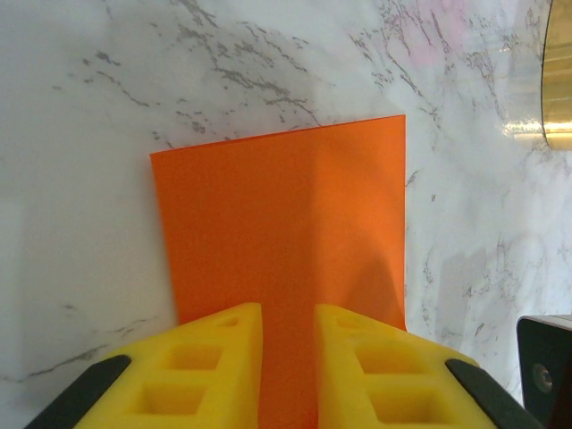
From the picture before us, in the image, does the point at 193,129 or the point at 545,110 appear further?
the point at 545,110

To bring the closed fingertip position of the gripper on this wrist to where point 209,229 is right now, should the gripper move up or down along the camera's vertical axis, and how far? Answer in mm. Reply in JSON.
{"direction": "up", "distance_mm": 26}

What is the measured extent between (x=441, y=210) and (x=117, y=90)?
0.145 metres

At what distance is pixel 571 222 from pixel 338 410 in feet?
1.547

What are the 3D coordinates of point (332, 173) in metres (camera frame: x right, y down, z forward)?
(0.015, -0.012, 0.106)

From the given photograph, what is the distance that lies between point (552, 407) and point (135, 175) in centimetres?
15.6

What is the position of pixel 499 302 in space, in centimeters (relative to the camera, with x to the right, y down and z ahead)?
(15.5, 6.5, 25.1)

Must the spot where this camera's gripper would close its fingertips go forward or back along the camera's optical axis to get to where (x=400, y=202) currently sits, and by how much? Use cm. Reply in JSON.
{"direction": "forward", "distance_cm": 4.0}

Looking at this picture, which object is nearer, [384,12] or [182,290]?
[182,290]

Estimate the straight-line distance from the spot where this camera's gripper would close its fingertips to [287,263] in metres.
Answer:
0.016

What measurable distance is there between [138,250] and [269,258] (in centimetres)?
3.5

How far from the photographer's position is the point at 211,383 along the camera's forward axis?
5.6 centimetres

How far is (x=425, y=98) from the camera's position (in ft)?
0.455

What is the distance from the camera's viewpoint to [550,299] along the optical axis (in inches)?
15.09

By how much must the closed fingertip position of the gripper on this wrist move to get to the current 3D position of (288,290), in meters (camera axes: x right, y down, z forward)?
(0.000, -0.007, 0.006)

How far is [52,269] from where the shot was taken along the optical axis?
0.062 metres

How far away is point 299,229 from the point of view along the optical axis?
10.0 centimetres

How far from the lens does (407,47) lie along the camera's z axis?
4.92 inches

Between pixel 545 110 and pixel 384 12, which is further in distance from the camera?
pixel 545 110

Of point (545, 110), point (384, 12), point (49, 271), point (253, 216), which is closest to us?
point (49, 271)

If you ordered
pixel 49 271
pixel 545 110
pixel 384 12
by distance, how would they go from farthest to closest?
1. pixel 545 110
2. pixel 384 12
3. pixel 49 271

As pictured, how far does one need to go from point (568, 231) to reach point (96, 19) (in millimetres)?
500

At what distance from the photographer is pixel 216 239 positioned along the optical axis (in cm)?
8.2

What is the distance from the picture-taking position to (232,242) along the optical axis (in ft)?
0.280

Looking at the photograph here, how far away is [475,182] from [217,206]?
0.519 ft

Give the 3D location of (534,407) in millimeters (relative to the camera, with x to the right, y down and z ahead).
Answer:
(96, 75, 134)

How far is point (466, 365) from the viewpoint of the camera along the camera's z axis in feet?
0.199
